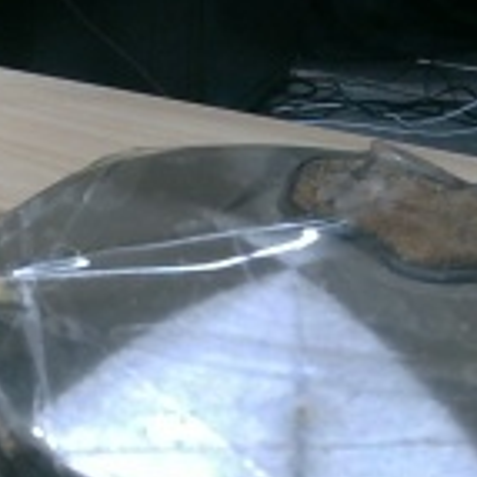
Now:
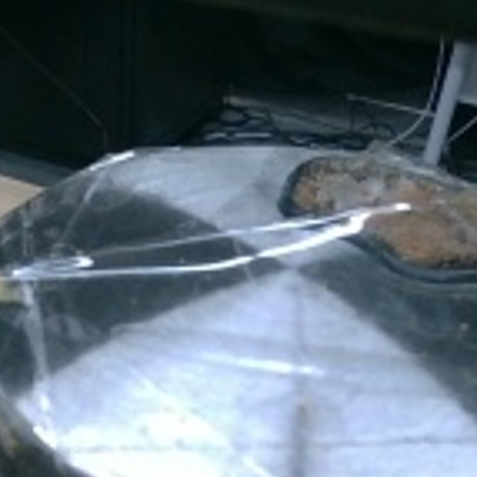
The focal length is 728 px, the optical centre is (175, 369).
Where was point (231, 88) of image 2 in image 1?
[298, 60]
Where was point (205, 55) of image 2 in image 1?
[271, 24]
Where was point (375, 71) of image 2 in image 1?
[451, 33]
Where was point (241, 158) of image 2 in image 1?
moved
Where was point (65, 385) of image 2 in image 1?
moved
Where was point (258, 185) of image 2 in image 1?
moved
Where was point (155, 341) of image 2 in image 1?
moved
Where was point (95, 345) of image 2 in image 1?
moved
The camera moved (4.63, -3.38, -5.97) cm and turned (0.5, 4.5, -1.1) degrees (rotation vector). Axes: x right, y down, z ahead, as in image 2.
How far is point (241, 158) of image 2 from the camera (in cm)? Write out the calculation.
Match in image 1: it moved, so can't triangulate
Estimated depth: about 9.2 cm
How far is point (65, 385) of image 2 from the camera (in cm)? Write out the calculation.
Match in image 1: it moved, so can't triangulate
Estimated depth: about 6.2 cm
